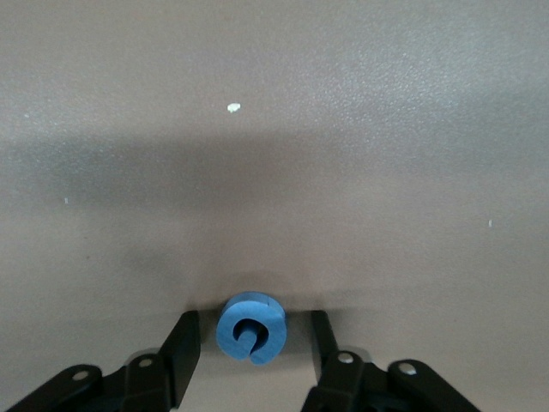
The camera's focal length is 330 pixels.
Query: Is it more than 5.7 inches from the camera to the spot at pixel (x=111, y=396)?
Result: no
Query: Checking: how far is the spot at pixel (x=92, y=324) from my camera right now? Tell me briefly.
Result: 6.1 inches.
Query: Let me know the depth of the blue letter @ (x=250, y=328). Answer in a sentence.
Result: It's 5.8 inches away.
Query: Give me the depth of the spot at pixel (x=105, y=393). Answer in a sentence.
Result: It's about 4.1 inches away.
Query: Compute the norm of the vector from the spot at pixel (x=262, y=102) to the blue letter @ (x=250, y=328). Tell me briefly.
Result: Around 3.8 inches, point to point.
